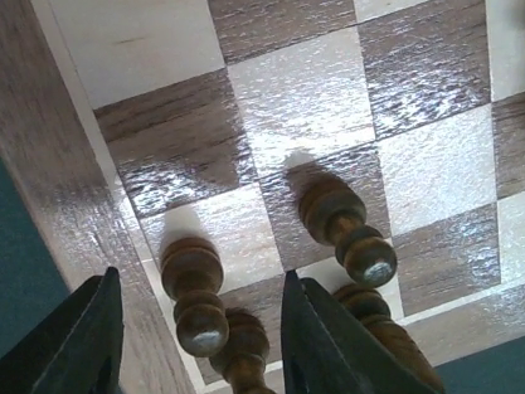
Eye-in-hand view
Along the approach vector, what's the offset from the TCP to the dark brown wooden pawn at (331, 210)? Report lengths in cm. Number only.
2.4
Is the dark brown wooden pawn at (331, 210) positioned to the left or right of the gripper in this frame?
right
